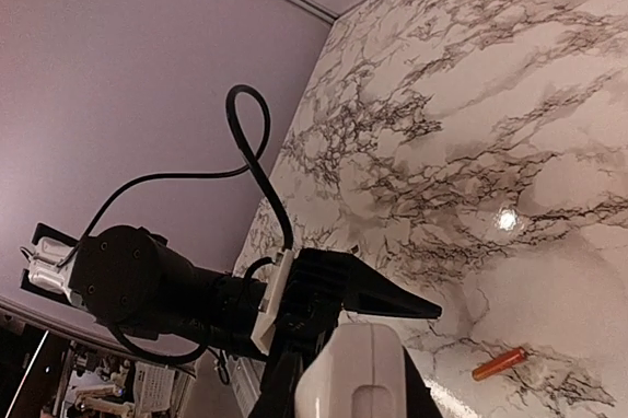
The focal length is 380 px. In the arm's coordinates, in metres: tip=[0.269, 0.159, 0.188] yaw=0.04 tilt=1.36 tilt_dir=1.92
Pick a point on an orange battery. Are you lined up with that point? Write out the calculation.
Orange battery: at (514, 356)
Spot straight below the gripper: (586, 374)
Offset right in the picture ≈ -0.045 m
Offset up in the picture ≈ 0.028 m
Picture right, in the arm's axes = (cos(yaw), sin(yaw)) = (cos(0.04), sin(0.04)) = (0.999, 0.040)
Picture up, in the arm's axes = (-sin(yaw), cos(yaw)) = (-0.040, 0.999)
Move = offset right × picture right + offset up × picture up = -0.045 × (0.999, 0.040) + 0.028 × (-0.040, 0.999) = (-0.046, 0.026) m
Goal = tip + move = (0.269, 0.159) + (-0.046, 0.026) = (0.223, 0.185) m
Length of the move = √((-0.046)² + 0.026²) = 0.053 m
Lined up (within 0.02 m)? 0.053 ≥ 0.02, so no
